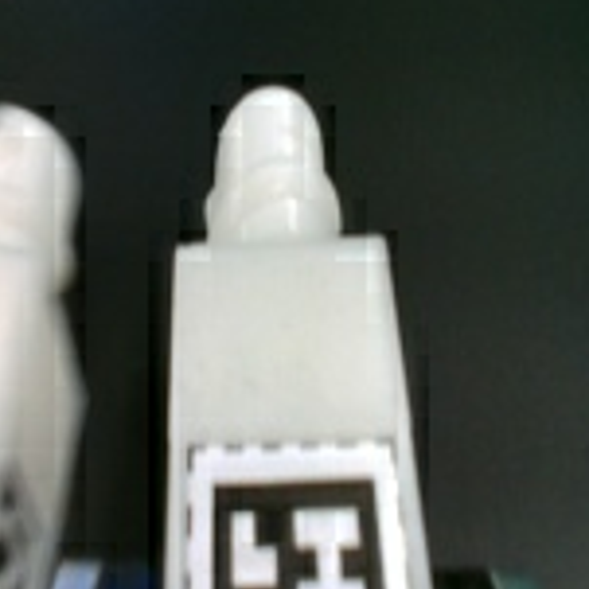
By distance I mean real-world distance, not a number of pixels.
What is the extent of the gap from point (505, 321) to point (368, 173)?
38 mm

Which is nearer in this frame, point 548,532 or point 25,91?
point 548,532

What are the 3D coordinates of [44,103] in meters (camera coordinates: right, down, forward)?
(-0.068, -0.029, 0.164)

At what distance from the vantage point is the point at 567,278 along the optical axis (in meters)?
0.149

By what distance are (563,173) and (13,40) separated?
15.0 centimetres

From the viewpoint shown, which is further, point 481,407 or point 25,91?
point 25,91

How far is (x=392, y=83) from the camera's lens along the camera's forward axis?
170mm

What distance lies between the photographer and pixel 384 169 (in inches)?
6.26

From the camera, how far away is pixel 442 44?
0.176 metres

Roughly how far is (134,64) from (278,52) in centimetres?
4.1

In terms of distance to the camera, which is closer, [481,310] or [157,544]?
[157,544]

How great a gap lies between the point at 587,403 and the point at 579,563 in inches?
0.85

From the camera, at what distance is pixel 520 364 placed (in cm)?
14.1

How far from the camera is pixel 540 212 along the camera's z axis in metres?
0.156

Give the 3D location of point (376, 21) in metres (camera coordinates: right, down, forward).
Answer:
(0.023, -0.044, 0.179)

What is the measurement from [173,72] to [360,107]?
0.052 metres

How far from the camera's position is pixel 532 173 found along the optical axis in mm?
160

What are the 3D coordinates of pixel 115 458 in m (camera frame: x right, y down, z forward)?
(-0.038, 0.020, 0.129)

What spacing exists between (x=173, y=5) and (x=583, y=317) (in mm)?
118

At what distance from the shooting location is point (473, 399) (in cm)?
13.7

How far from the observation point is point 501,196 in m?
0.157

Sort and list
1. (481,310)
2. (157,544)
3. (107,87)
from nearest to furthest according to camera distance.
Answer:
(157,544) → (481,310) → (107,87)

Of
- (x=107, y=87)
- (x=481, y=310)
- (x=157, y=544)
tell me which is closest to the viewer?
(x=157, y=544)
